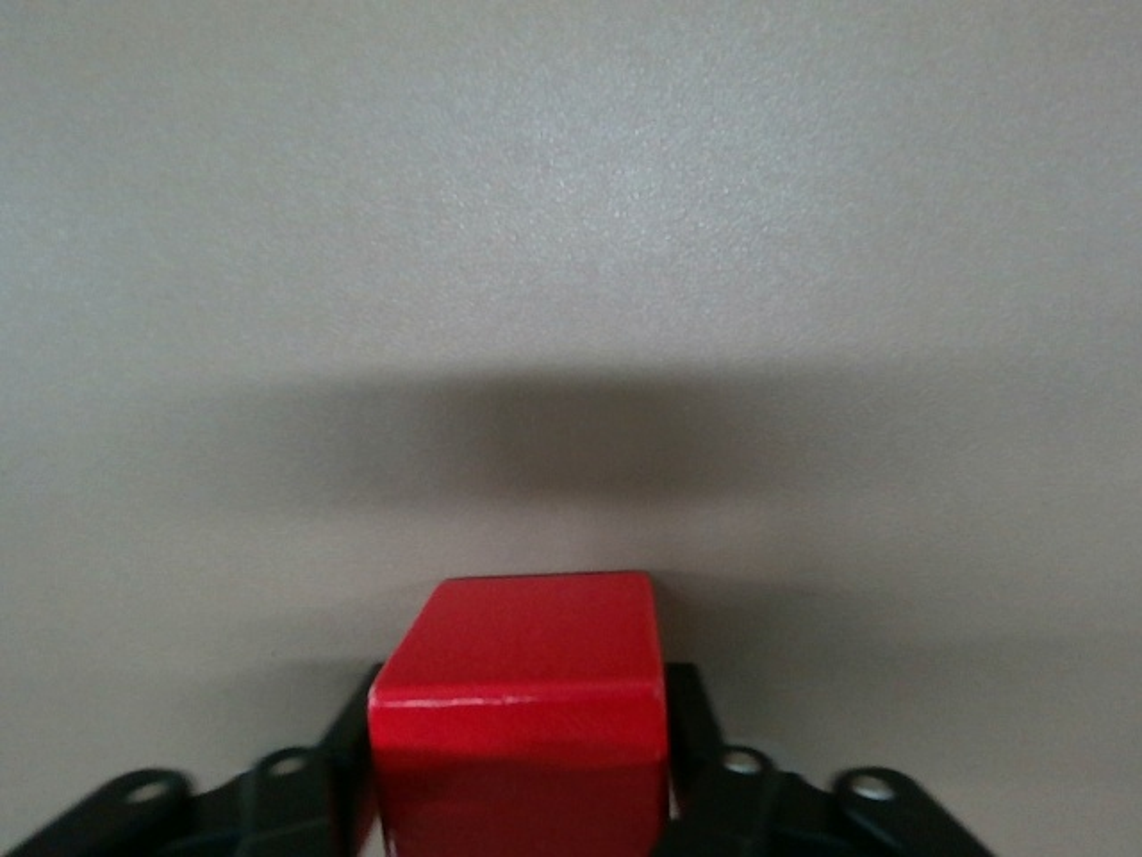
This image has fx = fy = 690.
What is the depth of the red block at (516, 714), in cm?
11.5
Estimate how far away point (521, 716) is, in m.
0.114
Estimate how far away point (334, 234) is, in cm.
14.2
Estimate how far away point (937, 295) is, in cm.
14.0
